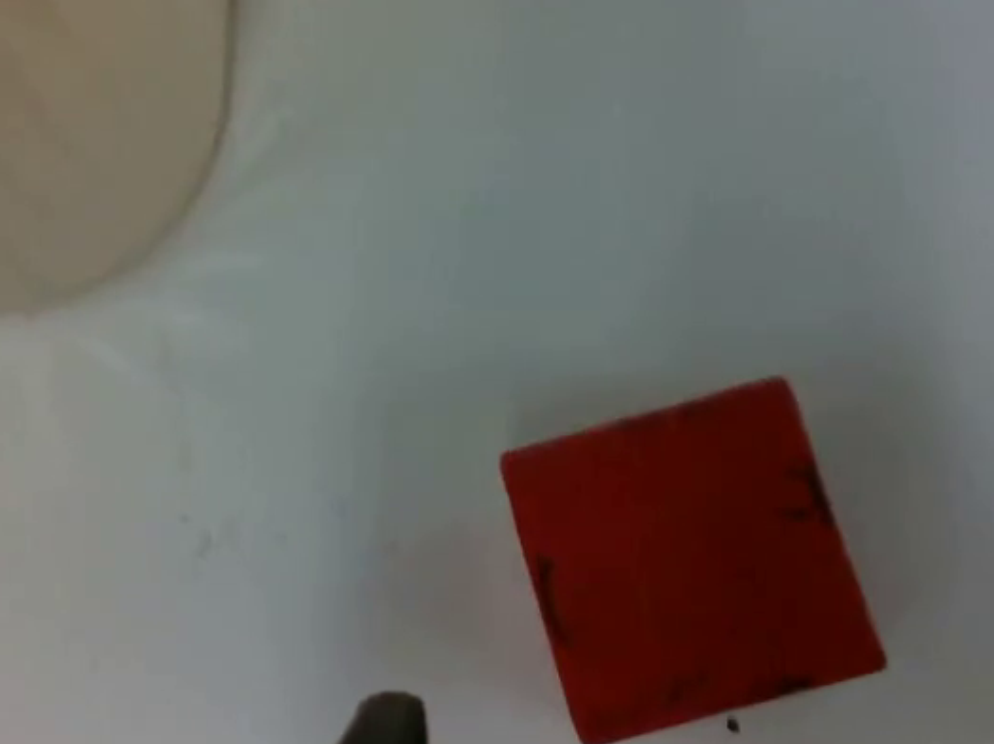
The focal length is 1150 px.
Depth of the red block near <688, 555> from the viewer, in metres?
Approximately 0.183m.
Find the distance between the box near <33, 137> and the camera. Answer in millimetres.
Roughly 192mm from the viewpoint.
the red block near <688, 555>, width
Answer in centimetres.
The red block near <688, 555>: about 4.9cm.
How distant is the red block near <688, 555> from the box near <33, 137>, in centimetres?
Roughly 12.7cm.
